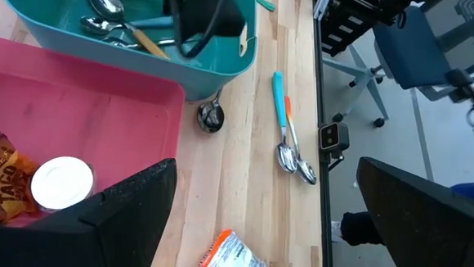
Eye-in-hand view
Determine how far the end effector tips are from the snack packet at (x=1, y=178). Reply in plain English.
Straight-line range from the fingertips to the snack packet at (x=1, y=178): 234 millimeters.
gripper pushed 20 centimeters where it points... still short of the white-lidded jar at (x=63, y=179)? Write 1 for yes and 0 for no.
0
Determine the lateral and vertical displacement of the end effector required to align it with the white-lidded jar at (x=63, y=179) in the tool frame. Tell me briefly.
Shift 162 millimeters left and 65 millimeters down.
